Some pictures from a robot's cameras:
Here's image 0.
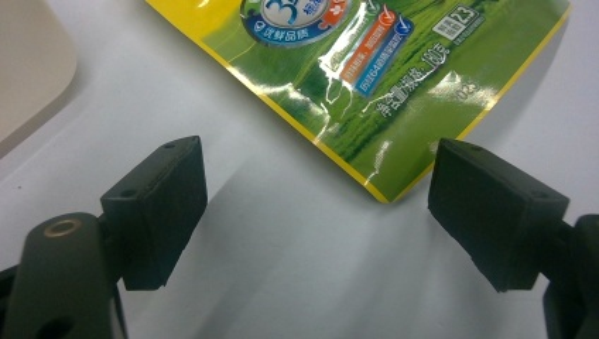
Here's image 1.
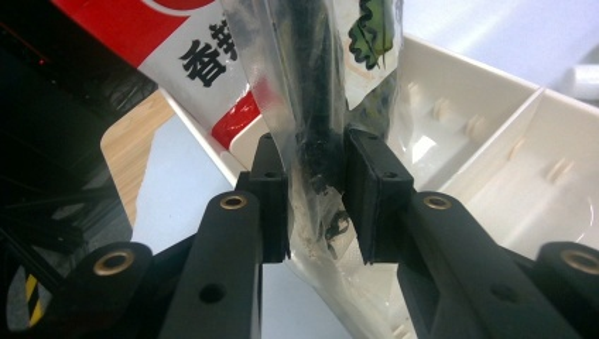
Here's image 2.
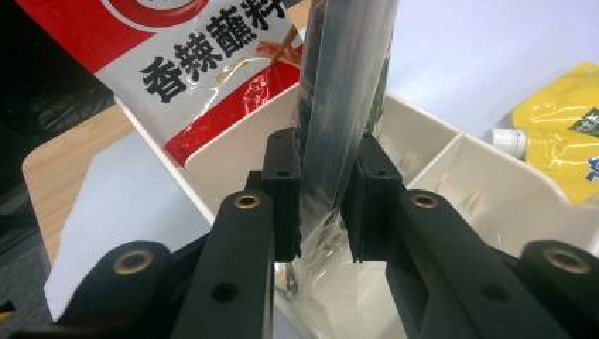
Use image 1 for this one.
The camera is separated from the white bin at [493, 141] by 0.151 m.
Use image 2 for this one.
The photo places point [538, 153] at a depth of 0.204 m.
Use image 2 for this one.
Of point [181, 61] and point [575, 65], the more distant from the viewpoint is point [575, 65].
